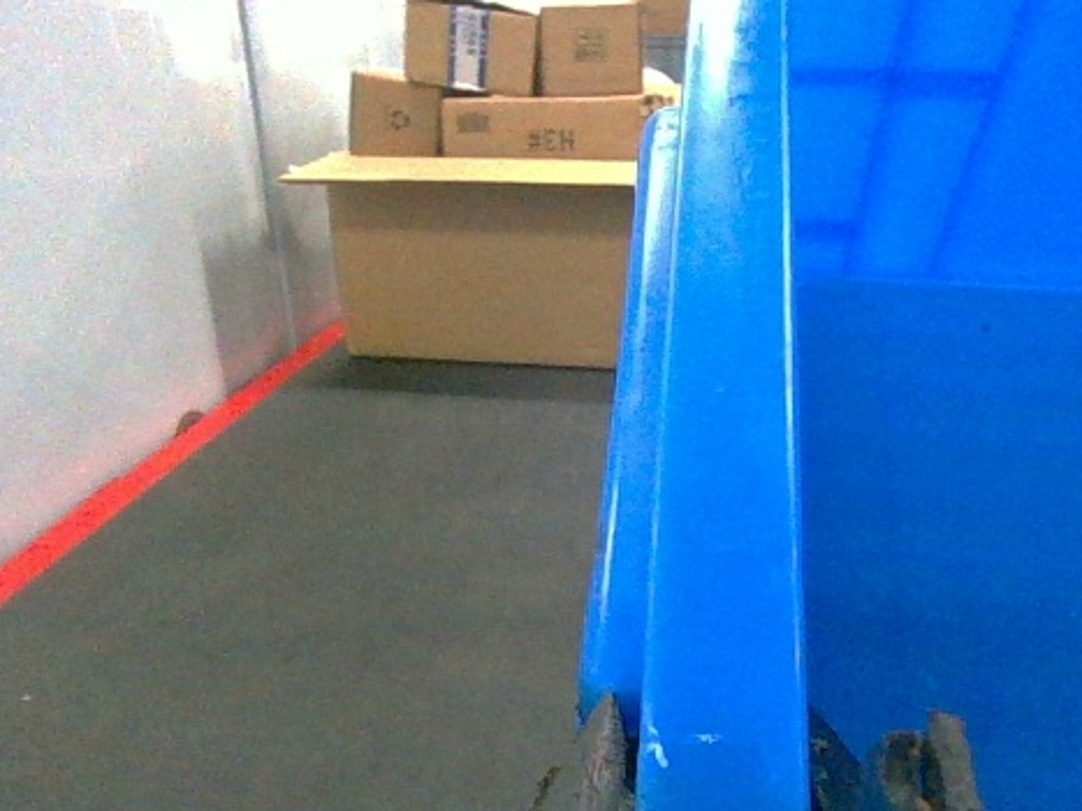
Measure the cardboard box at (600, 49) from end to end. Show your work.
True span ≈ 11.1 cm
Endpoints: (541, 49), (640, 49)
Apparent span = 640 − 541 = 99 px
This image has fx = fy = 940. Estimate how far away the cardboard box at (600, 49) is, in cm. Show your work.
Distance = focal length × true span ÷ apparent span = 940 × 11.1 ÷ 99 = 105.4 cm
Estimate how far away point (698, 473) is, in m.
0.10
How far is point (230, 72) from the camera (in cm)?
106.0
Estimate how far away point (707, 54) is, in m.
0.14
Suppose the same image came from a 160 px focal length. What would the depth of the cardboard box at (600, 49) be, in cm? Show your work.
Distance = focal length × true span ÷ apparent span = 160 × 11.1 ÷ 99 = 17.9 cm
